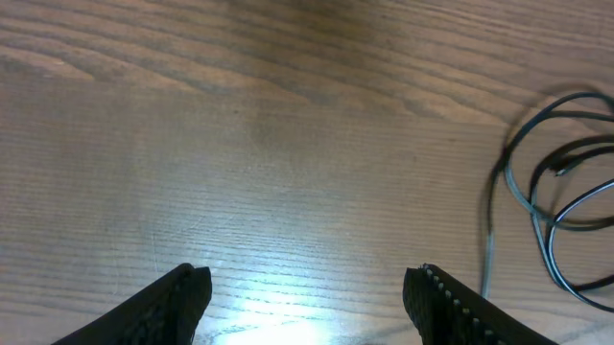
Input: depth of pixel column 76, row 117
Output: ~8.9in
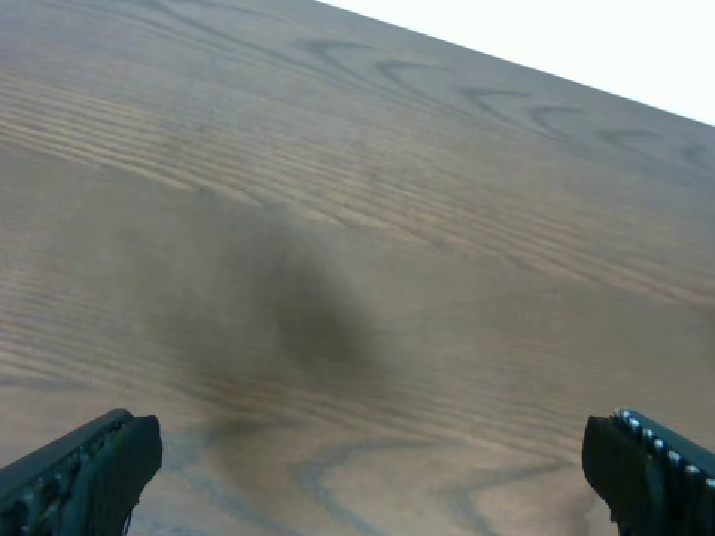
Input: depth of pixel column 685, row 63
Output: ~25.0in
